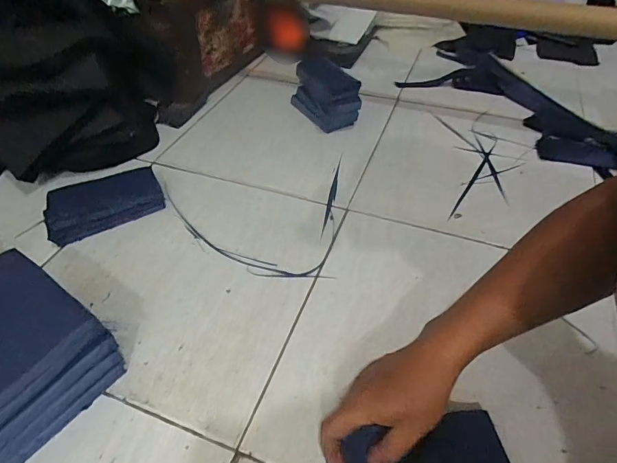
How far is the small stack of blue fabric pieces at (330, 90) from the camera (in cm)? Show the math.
Opposite edges: (325, 58), (325, 133)
Real span ≈ 16.0 cm
Span in the image = 133 − 58 = 75 px
Focal length ≈ 400 px
Distance from the camera = focal length × real span / span in the image = 400 × 16.0 / 75 = 85.3 cm
